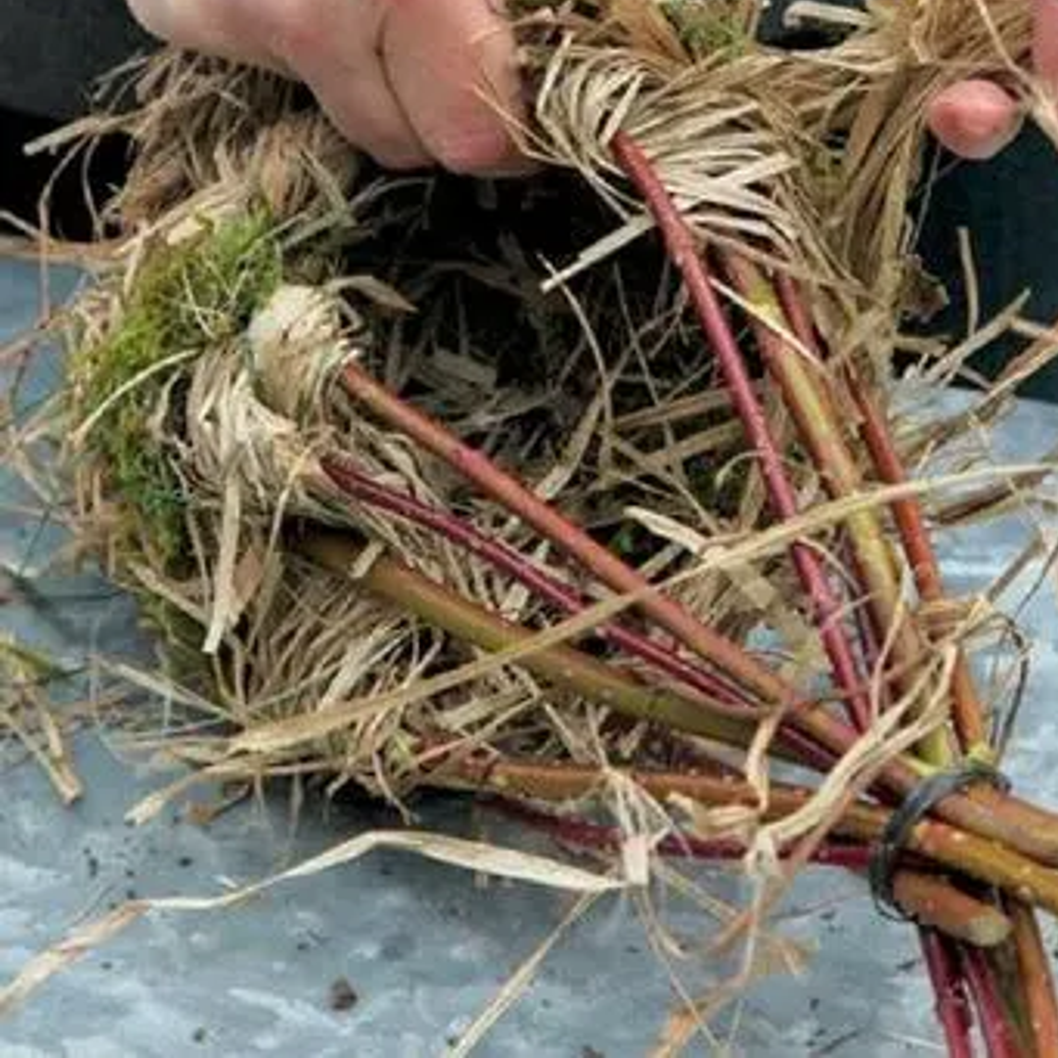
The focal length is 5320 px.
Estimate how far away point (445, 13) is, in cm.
94.3
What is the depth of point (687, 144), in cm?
94.3
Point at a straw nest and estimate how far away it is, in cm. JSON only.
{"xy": [497, 333], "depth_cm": 100.5}
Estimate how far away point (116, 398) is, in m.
0.945
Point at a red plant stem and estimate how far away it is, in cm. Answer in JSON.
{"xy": [836, 736], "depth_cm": 85.8}
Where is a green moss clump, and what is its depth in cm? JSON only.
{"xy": [162, 367], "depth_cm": 94.3}
